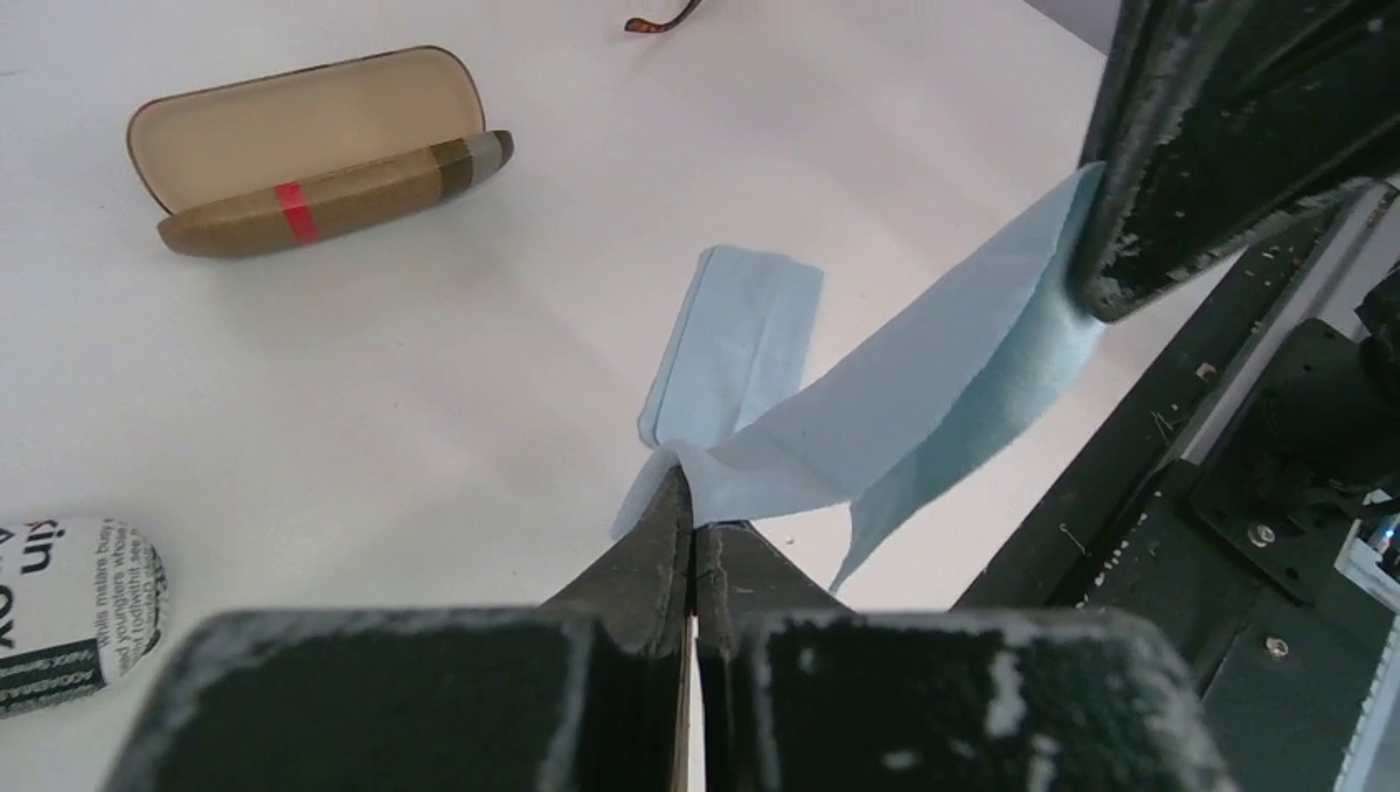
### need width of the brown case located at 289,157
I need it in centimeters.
I'd estimate 8.2 cm.

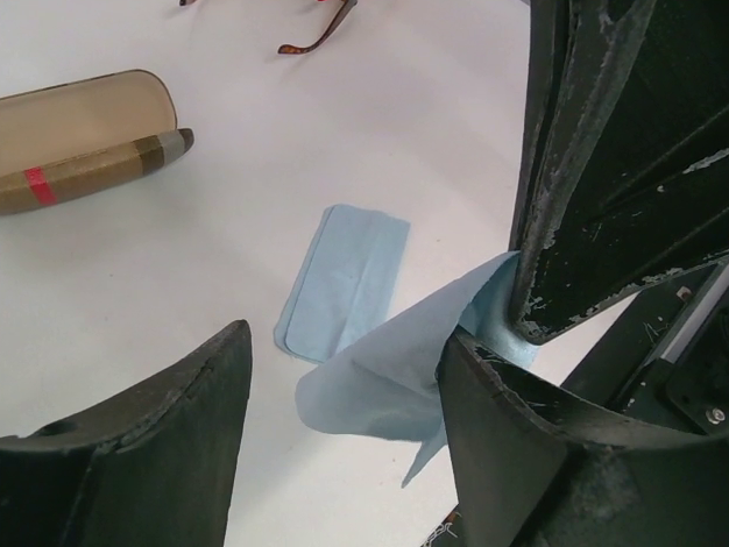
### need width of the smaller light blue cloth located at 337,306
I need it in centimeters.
I'd estimate 6.8 cm.

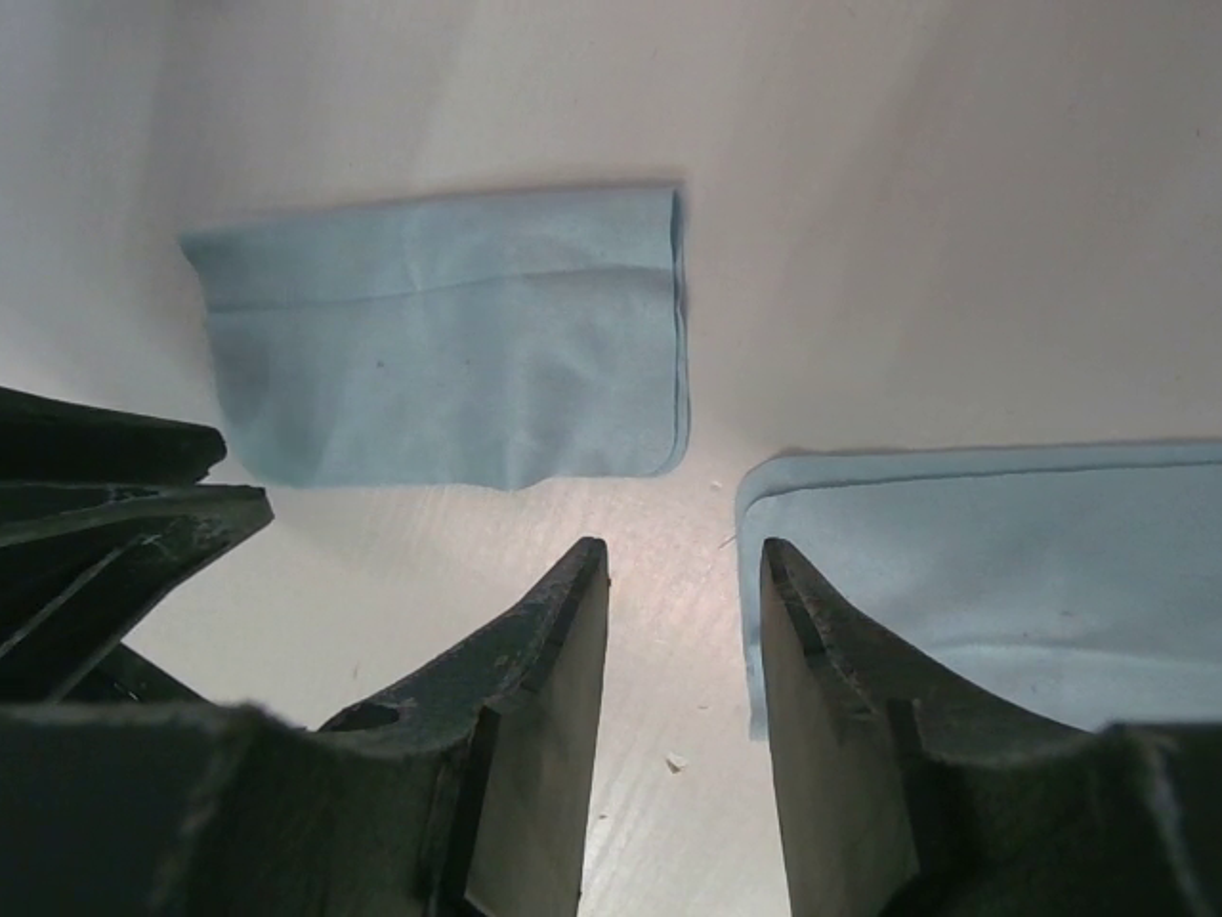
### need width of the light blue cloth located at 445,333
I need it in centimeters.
I'd estimate 6.9 cm.

